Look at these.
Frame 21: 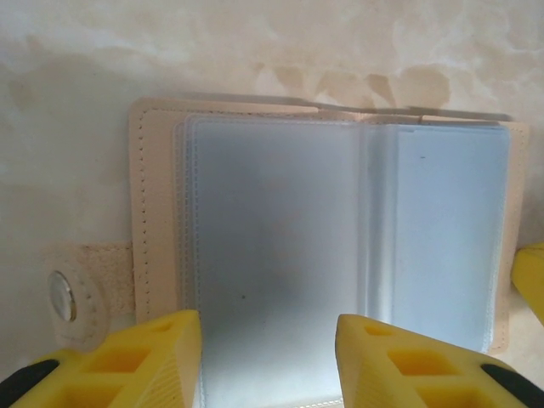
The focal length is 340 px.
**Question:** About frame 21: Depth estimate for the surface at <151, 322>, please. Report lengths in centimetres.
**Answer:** 8.1

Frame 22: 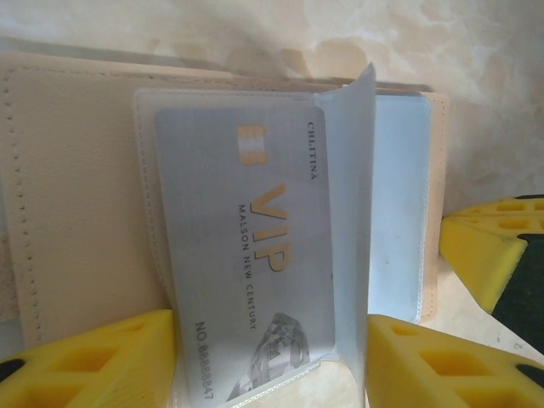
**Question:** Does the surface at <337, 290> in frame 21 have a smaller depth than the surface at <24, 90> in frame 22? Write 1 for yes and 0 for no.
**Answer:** 0

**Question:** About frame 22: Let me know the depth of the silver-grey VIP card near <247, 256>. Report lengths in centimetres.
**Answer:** 9.5

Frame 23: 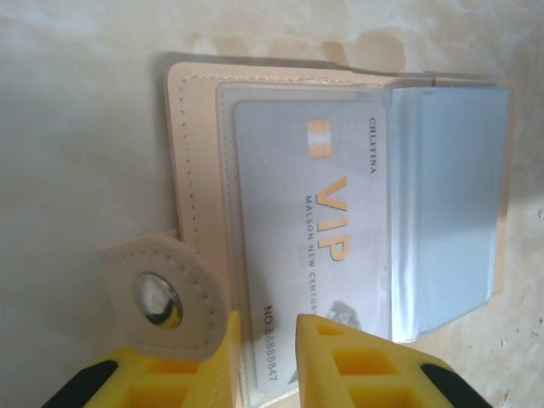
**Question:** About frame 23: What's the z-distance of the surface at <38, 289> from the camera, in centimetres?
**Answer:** 7.4

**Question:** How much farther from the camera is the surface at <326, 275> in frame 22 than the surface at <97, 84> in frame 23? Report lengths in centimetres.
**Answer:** 3.3

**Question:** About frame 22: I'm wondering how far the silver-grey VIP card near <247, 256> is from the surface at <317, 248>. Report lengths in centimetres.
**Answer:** 2.4

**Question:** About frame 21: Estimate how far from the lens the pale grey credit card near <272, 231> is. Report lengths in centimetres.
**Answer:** 10.5

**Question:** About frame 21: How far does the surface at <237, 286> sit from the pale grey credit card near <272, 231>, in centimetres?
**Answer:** 2.0

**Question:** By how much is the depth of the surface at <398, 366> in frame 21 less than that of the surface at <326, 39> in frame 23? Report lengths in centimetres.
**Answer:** 3.4

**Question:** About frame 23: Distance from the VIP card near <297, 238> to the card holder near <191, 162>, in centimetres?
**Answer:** 3.8

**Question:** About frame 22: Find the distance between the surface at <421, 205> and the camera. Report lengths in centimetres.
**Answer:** 13.9

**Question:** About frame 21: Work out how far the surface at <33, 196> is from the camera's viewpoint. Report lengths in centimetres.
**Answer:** 8.9

